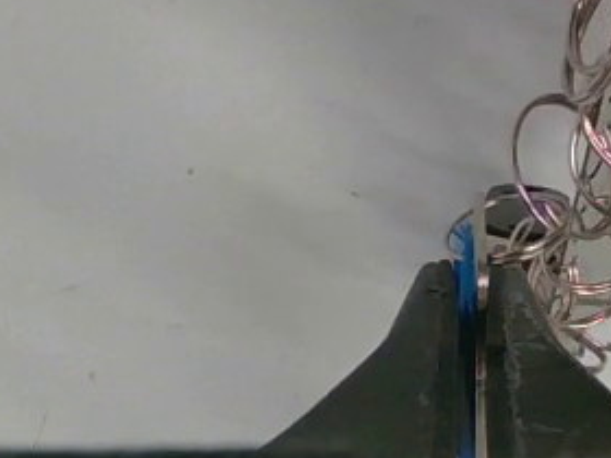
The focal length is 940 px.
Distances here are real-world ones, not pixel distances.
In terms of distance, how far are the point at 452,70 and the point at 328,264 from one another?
0.250 ft

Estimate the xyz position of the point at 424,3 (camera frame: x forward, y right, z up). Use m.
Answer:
(0.288, 0.037, 0.070)

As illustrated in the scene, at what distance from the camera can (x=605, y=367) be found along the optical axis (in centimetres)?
29.0

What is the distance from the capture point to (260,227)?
32.1 cm

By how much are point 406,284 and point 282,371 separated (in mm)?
54

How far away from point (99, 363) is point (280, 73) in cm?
12.3

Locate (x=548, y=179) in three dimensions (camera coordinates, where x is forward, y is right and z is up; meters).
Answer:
(0.285, 0.076, 0.015)

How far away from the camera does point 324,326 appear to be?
320 mm

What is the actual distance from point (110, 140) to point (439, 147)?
114 mm

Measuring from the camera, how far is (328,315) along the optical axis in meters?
0.319

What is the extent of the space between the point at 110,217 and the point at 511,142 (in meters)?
0.141

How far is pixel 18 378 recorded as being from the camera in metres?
0.364

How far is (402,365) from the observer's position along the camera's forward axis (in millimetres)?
100

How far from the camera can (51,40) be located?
0.334 meters

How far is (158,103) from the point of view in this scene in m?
0.325

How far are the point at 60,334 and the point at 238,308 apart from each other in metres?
0.068

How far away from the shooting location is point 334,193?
1.016 ft

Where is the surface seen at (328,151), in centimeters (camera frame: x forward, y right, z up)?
(30.8, 0.9, 2.5)
